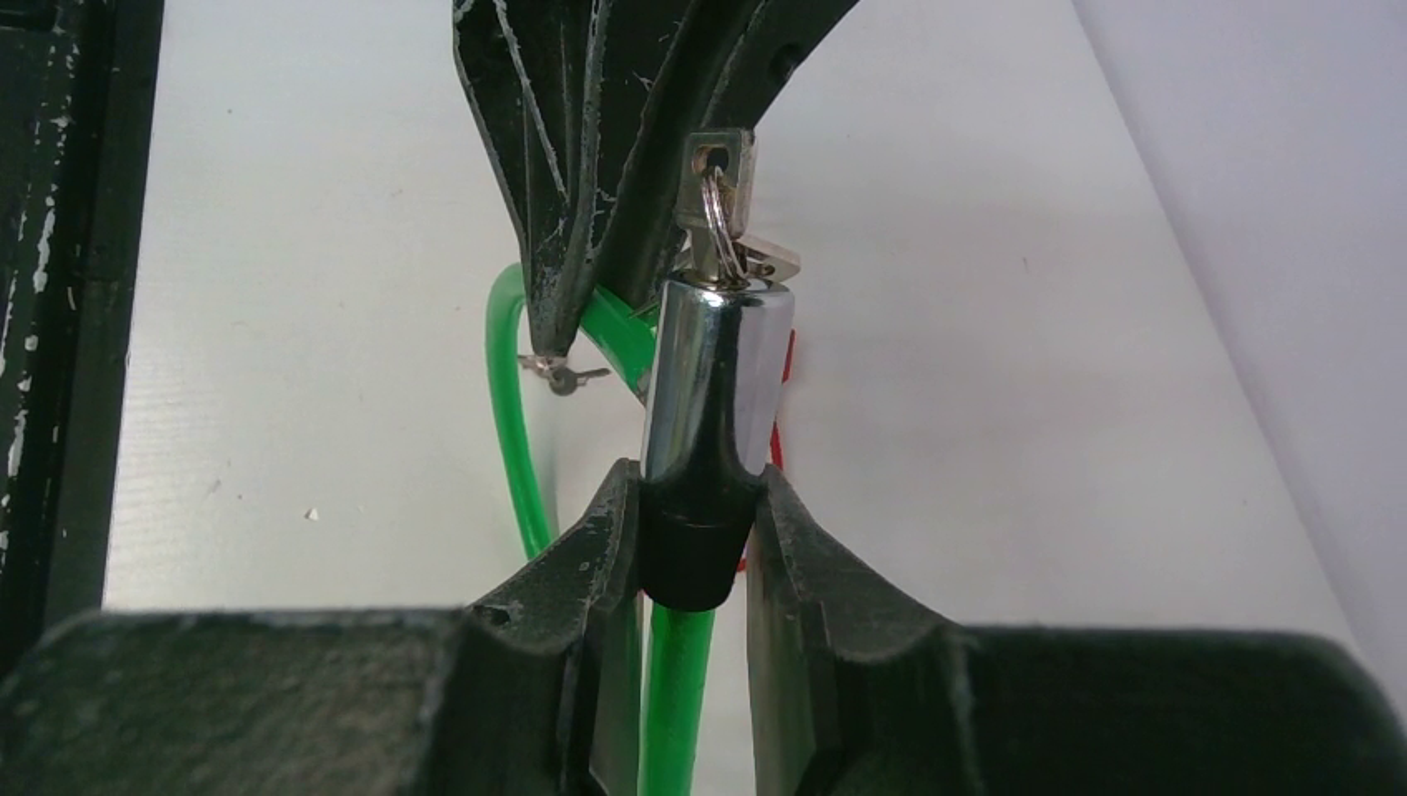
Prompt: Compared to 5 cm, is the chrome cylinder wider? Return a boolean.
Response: false

